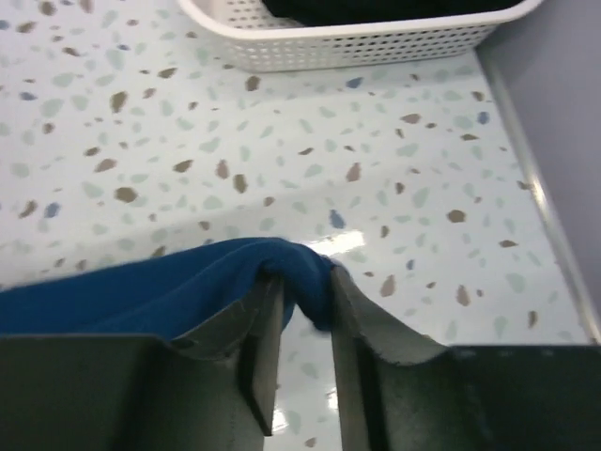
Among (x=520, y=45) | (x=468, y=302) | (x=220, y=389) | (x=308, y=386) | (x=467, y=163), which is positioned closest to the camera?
(x=220, y=389)

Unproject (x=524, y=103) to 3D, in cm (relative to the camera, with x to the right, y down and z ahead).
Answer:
(25.4, -15.0, 42.9)

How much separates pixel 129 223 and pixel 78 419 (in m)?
0.36

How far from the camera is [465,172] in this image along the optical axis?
0.39 metres

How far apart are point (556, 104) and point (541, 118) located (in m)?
0.02

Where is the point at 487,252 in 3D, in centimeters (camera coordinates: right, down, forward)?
(18.2, 2.1, 37.3)

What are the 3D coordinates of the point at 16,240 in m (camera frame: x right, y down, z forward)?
(-0.278, 0.008, 0.348)

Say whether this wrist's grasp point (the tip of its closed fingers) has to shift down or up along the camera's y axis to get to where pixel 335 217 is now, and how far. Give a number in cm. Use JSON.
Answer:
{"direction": "up", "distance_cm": 3.2}

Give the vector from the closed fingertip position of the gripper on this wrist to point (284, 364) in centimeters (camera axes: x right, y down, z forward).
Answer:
(-2.1, 10.5, 19.1)

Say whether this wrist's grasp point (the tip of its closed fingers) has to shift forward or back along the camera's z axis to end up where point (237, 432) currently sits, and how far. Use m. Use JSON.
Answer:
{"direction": "back", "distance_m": 0.079}

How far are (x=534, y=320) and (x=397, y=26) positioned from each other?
30.7 centimetres

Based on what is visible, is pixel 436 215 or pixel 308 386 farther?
pixel 436 215

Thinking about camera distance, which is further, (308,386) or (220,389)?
(308,386)

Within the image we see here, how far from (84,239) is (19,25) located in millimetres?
248

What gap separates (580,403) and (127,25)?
1.607 ft

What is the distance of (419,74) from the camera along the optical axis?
40.7 centimetres

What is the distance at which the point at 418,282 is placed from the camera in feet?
1.19

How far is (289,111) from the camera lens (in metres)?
0.39

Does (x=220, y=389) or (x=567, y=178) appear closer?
(x=220, y=389)

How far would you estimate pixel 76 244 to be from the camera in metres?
0.35

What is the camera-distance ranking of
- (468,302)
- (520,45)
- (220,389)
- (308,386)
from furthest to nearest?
1. (520,45)
2. (468,302)
3. (308,386)
4. (220,389)

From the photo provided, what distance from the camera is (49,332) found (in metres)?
0.33

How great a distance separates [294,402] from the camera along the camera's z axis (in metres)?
0.33

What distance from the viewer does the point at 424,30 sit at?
1.055 ft

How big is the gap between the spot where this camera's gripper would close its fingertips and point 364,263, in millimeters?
222

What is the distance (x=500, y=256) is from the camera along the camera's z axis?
373 millimetres

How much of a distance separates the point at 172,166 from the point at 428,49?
28.9cm
